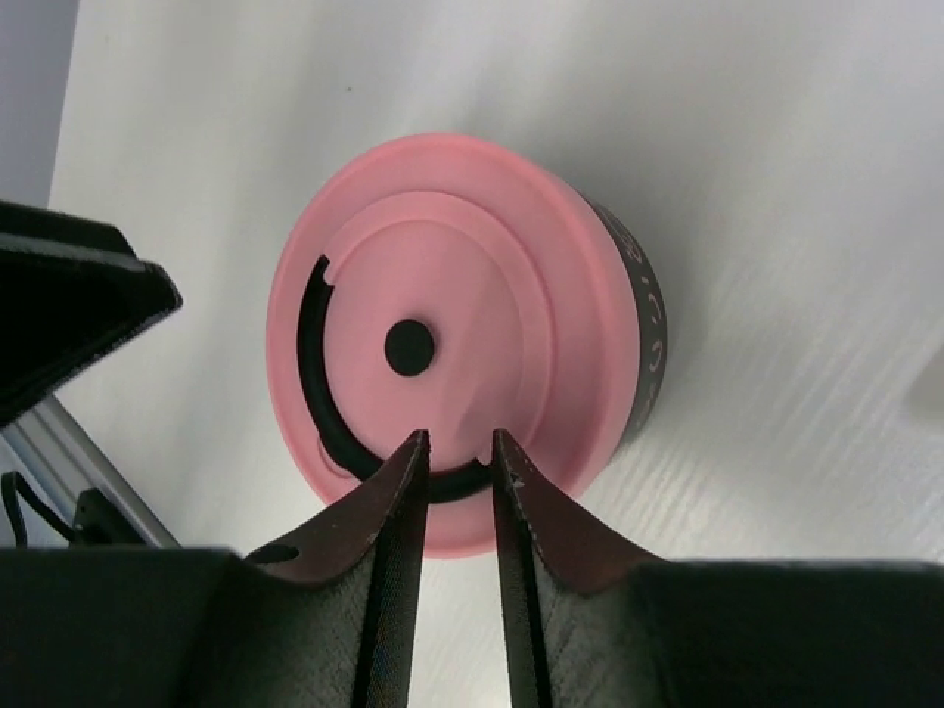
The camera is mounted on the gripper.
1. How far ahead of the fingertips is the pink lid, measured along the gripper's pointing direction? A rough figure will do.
3cm
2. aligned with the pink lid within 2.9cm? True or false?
true
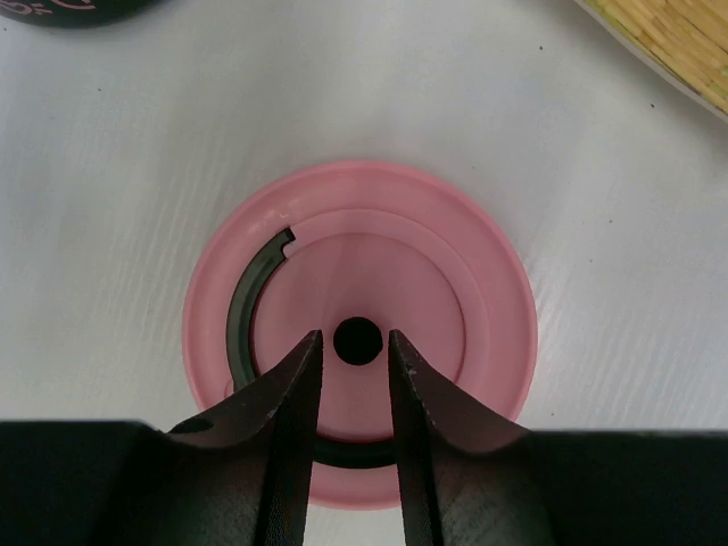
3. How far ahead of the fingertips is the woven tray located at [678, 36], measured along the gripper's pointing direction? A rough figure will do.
6cm
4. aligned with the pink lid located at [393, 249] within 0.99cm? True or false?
false
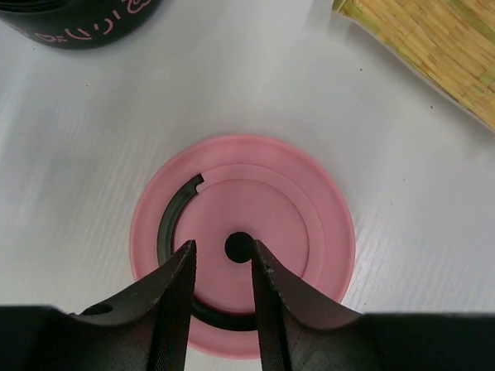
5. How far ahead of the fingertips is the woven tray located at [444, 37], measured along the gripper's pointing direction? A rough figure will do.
9cm
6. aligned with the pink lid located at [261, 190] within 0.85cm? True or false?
false
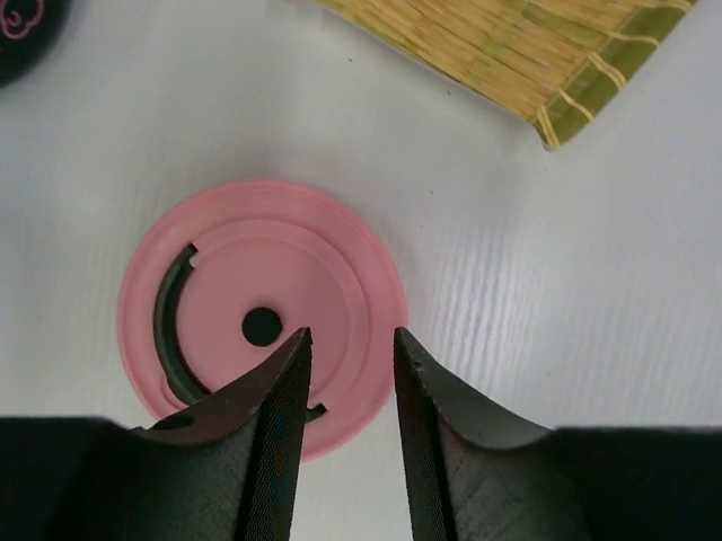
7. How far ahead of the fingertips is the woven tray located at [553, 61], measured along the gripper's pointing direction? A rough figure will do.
9cm
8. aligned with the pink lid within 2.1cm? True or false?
false
